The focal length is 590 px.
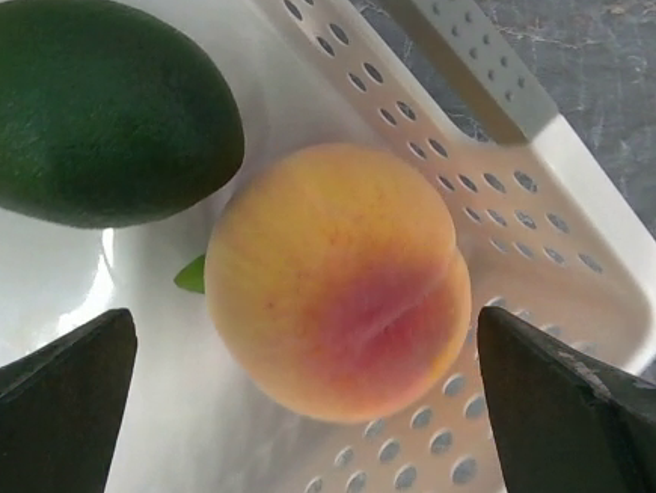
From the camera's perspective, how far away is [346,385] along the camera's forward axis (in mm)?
148

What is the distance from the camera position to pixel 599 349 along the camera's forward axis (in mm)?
159

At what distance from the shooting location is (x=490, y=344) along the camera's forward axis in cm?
13.8

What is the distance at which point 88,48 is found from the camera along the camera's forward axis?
136 mm

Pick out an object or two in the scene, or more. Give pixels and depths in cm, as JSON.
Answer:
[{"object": "basket", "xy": [454, 20], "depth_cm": 12.6}]

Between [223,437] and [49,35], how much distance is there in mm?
146

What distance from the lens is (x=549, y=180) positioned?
0.141m

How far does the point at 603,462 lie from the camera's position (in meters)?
0.086

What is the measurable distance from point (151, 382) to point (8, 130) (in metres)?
0.102

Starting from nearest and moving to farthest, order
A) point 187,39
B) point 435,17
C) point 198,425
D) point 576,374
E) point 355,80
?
point 576,374 → point 435,17 → point 187,39 → point 355,80 → point 198,425

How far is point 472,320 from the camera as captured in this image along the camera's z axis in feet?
0.683

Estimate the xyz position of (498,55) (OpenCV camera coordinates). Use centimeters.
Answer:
(3.7, -4.2, 13.0)

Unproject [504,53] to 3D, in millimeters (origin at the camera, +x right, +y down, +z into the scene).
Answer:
(39, -43, 130)

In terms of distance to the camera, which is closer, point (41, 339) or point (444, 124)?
point (444, 124)

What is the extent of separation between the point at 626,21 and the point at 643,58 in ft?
0.051

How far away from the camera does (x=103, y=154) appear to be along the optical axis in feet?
0.461

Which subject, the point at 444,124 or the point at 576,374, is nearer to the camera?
the point at 576,374

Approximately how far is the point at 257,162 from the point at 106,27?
2.90 inches
